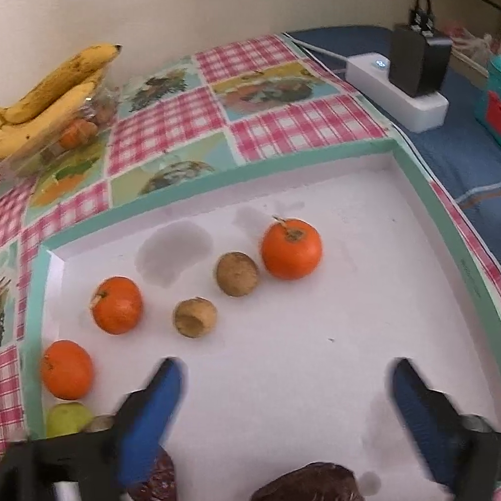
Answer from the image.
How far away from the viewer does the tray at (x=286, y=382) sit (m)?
Approx. 0.164 m.

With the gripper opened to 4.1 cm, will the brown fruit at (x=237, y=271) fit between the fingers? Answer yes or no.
Yes.

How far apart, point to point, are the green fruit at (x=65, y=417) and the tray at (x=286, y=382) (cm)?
Approx. 13.5 cm.

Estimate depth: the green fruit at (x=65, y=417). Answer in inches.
Approx. 5.1 in.

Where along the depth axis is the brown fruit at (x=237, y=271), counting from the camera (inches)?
Approx. 6.7 in.

